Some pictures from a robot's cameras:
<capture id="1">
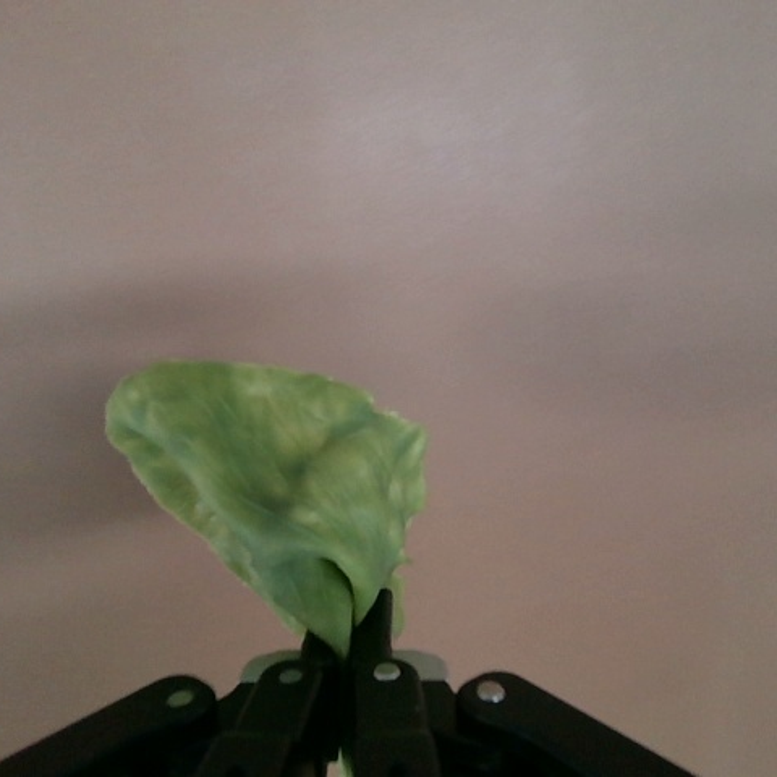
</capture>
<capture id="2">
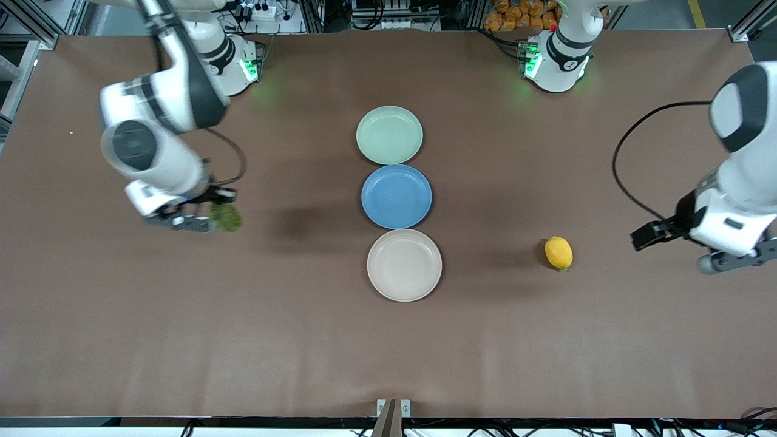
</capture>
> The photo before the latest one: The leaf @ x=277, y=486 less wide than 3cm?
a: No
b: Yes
a
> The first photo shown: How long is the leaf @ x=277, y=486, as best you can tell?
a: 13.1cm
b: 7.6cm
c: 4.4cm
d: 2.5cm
b
